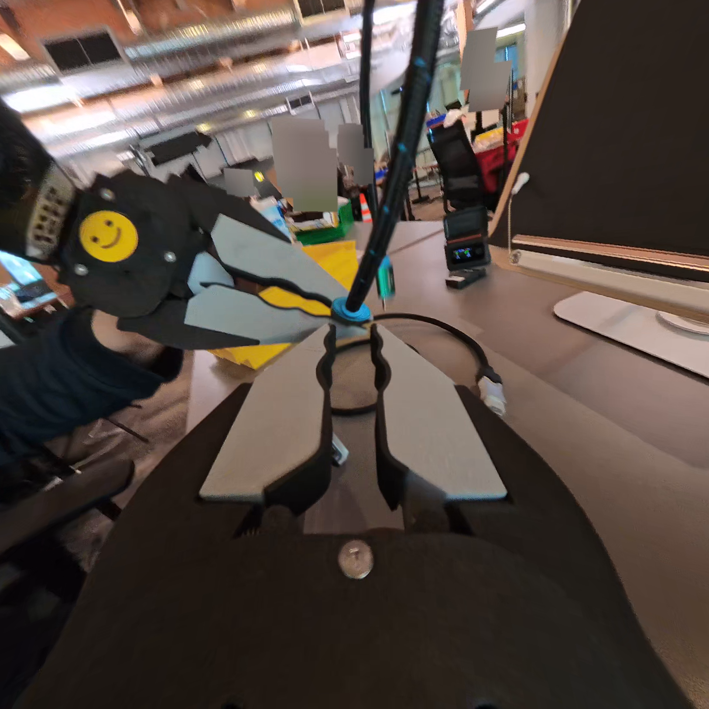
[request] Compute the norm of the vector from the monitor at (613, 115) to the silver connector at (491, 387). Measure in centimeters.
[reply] 23.3 cm
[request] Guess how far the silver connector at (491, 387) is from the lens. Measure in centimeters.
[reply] 26.0 cm
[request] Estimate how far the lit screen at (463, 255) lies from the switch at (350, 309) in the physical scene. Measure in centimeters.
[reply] 46.1 cm
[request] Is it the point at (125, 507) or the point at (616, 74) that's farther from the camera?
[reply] the point at (616, 74)
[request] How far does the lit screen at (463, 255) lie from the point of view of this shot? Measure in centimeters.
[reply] 53.2 cm
